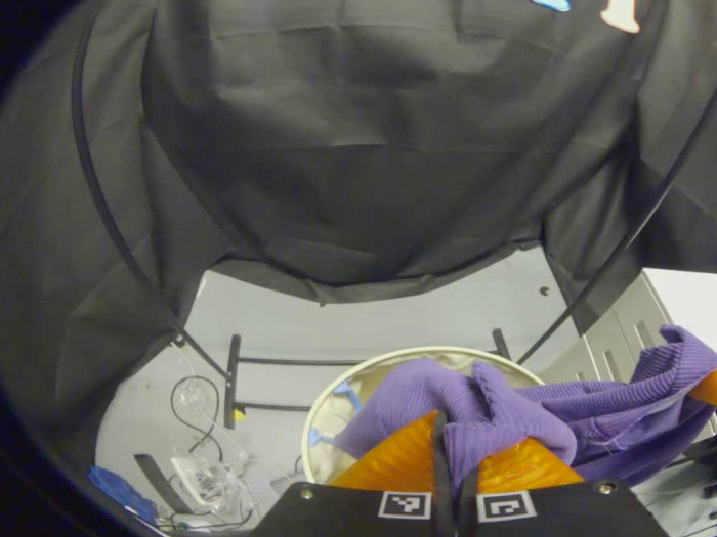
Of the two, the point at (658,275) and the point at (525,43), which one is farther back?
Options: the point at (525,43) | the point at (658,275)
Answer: the point at (525,43)
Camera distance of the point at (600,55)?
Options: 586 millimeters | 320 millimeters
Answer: 586 millimeters
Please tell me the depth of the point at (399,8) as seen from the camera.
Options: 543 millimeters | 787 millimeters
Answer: 543 millimeters
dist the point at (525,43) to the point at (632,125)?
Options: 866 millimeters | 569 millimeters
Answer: 569 millimeters
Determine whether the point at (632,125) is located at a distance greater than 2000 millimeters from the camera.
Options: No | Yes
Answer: No
